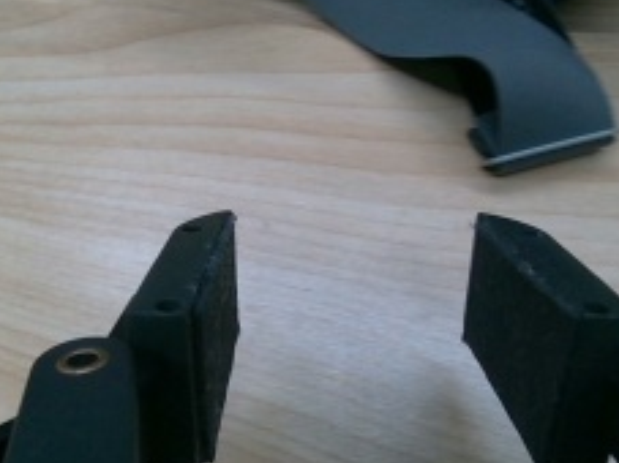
What's the z-distance of the spot at (249, 388) from the camera?
about 12 centimetres
If you measured from the camera, would the spot at (612, 371) or the spot at (366, 156) be closer?
the spot at (612, 371)
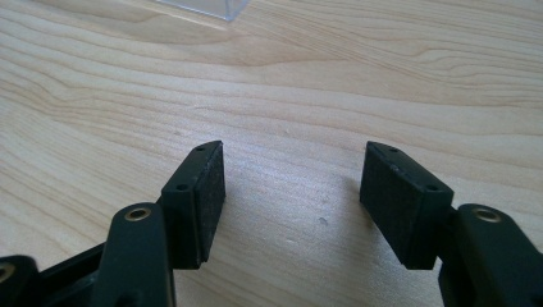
What's the z-distance of the spot at (168, 168) from the camera?
about 11 centimetres
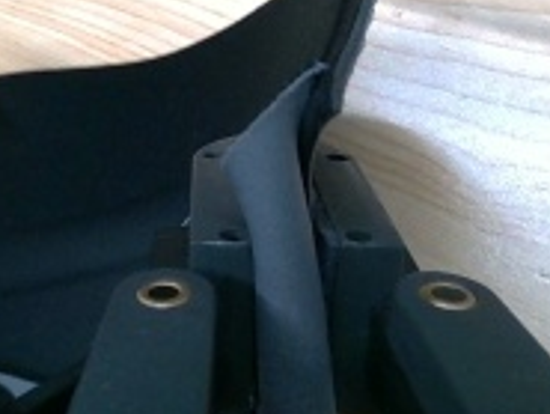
What's the z-distance of the spot at (393, 105) from the camera?
about 21 centimetres
